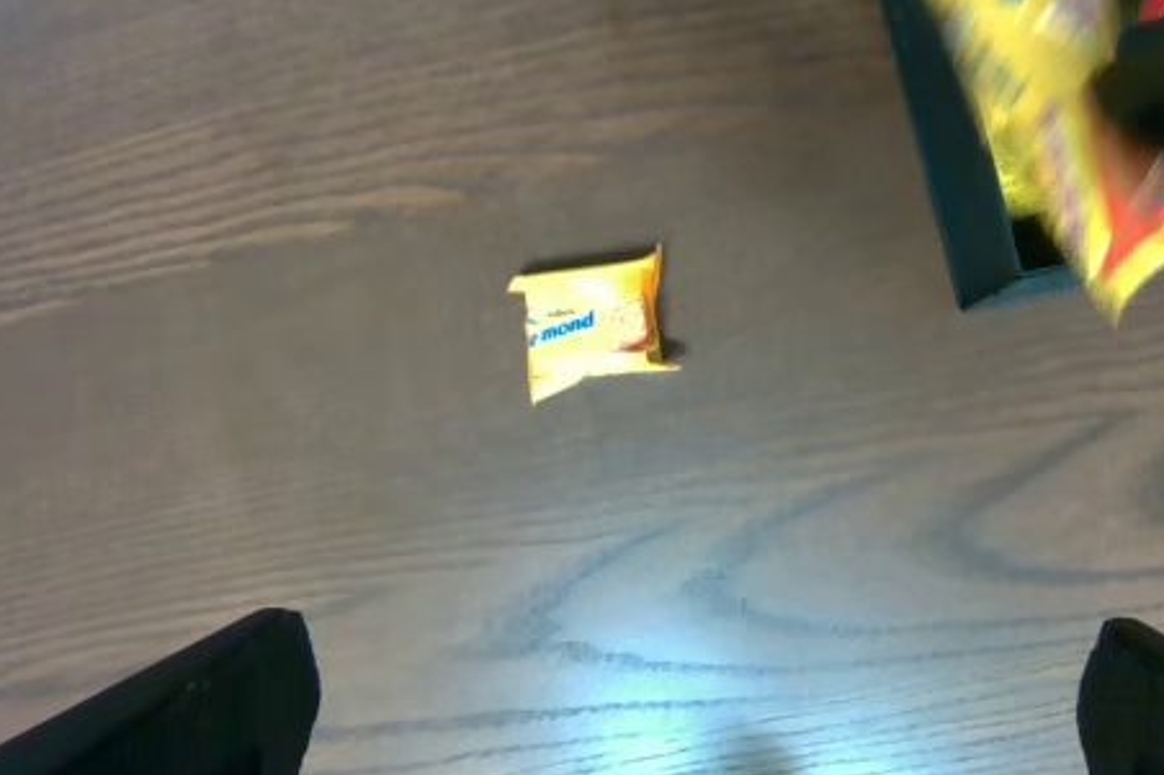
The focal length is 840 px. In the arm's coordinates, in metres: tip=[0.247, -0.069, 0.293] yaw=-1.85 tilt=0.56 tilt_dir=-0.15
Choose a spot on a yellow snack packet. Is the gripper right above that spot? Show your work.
Yellow snack packet: at (591, 305)
Where the gripper would land: (739, 495)
Gap right in the image ≈ -0.068 m
Gap up in the image ≈ 0.087 m
Image right, in the arm's axes = (cos(yaw), sin(yaw)) = (cos(-1.85), sin(-1.85)) = (-0.276, -0.961)
Image up, in the arm's axes = (-sin(yaw), cos(yaw)) = (0.961, -0.276)
Move = gap right × image right + gap up × image up = -0.068 × (-0.276, -0.961) + 0.087 × (0.961, -0.276) = (0.102, 0.041) m
New position = tip + move = (0.247, -0.069) + (0.102, 0.041) = (0.349, -0.028) m
Distance to move = √(0.102² + 0.041²) = 0.110 m
Lined up (within 0.02 m)? 0.110 ≥ 0.02, so no
